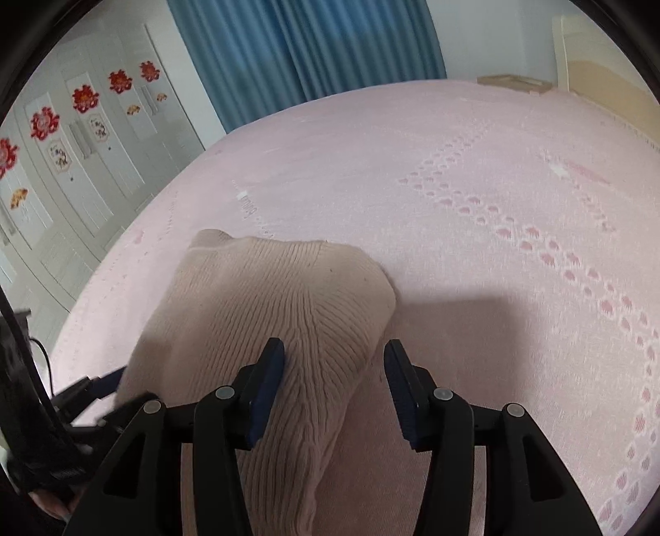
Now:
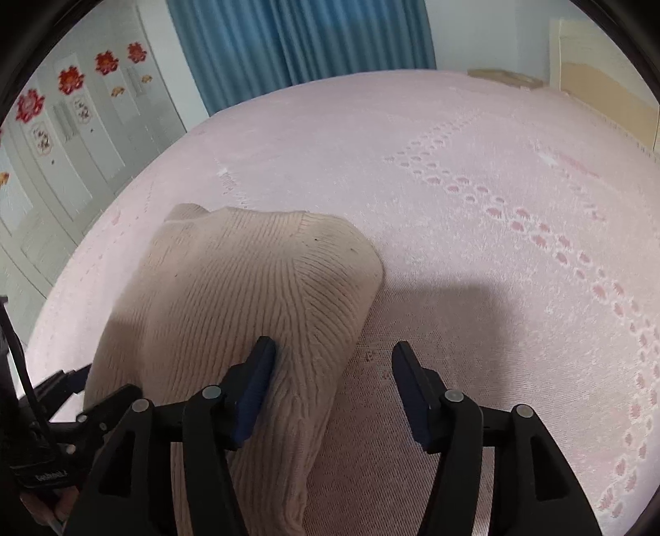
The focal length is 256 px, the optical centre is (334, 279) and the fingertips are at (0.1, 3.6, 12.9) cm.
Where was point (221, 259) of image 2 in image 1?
[243, 288]
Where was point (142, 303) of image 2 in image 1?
[170, 328]
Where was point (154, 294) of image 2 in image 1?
[184, 320]
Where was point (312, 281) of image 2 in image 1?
[326, 312]
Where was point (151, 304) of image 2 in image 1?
[182, 330]
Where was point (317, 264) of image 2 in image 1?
[331, 294]
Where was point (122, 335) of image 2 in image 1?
[154, 356]
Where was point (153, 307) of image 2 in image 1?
[184, 332]
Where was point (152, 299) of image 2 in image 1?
[182, 325]
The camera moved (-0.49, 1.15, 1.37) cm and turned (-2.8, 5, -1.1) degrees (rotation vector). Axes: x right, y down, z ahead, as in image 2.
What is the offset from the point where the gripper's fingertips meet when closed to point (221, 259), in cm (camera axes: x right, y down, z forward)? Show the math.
Match in image 1: (243, 288)
Lens distortion: too large to triangulate
Depth by eye ≈ 16.2 cm
Right of the camera ≈ -7.7 cm
Down from the camera ≈ -1.4 cm
Offset = (right, down, depth) − fingertips = (-7.7, -1.4, 16.2) − (0.1, 3.6, 12.9) = (-7.8, -5.0, 3.3) cm
Would the fingertips close on that exact spot? no
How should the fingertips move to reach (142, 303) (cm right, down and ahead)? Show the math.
Match in image 1: (170, 328)
Lens distortion: too large to triangulate
Depth by eye ≈ 15.0 cm
Right of the camera ≈ -14.4 cm
Down from the camera ≈ 1.7 cm
Offset = (right, down, depth) − fingertips = (-14.4, 1.7, 15.0) − (0.1, 3.6, 12.9) = (-14.5, -1.9, 2.1) cm
Would the fingertips close on that exact spot? no
